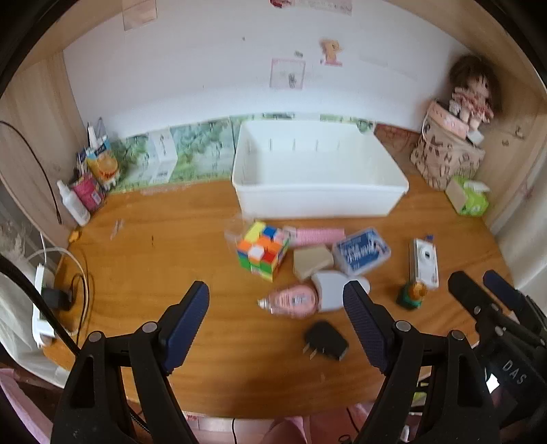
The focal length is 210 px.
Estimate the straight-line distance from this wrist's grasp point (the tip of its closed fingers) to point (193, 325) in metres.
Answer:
0.060

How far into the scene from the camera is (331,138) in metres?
0.488

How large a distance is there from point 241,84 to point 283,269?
0.385 metres

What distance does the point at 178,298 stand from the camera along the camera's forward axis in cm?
28.6

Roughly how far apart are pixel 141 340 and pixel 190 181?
0.434 metres

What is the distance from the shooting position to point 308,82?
37.6cm

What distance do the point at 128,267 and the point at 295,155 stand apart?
449mm

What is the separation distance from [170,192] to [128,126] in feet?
0.752

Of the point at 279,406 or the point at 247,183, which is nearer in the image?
the point at 279,406

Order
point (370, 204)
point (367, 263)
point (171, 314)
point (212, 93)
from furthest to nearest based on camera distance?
point (212, 93) > point (370, 204) > point (367, 263) > point (171, 314)

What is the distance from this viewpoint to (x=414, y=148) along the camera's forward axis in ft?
1.654

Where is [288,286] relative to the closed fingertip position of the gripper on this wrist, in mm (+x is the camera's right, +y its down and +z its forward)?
(21, 51, 173)

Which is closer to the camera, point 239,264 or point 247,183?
point 239,264

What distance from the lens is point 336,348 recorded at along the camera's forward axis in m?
0.225

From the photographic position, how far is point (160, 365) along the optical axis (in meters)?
0.054

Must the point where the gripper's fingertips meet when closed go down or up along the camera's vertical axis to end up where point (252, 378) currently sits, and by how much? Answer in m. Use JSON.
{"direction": "down", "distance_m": 0.160}

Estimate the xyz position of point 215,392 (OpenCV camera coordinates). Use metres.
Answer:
(-0.076, 0.214, 0.206)

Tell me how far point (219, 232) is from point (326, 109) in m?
0.369

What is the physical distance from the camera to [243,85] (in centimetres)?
37.5

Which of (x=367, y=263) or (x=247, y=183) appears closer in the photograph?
(x=367, y=263)

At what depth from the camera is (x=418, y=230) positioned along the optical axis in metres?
0.369

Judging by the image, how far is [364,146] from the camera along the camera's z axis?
47.4cm

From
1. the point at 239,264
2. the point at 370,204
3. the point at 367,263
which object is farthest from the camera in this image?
the point at 370,204

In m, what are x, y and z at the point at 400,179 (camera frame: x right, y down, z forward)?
(0.242, -0.093, 0.341)

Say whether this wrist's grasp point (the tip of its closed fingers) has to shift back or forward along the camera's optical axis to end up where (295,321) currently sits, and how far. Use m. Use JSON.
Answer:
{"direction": "forward", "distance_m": 0.141}

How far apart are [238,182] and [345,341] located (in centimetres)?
29.3

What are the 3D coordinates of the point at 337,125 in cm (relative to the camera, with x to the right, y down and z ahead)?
(15.8, -25.4, 45.9)
